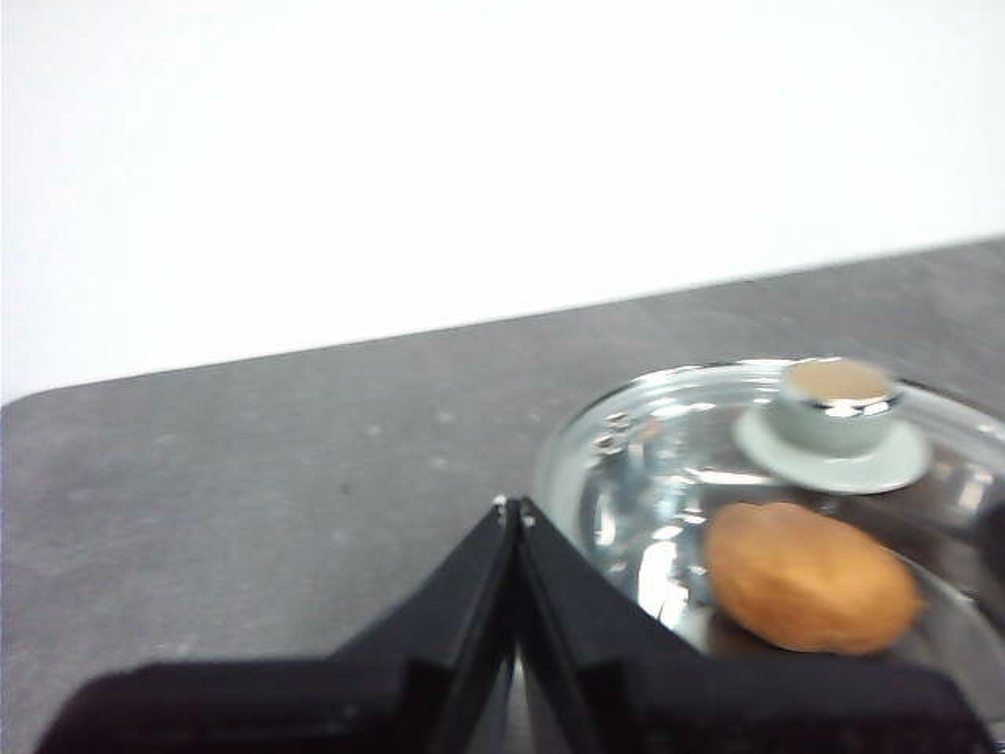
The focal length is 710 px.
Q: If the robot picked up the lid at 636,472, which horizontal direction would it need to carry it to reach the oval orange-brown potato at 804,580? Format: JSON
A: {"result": "right"}
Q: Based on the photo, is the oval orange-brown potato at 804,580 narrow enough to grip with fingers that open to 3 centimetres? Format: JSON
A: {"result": false}
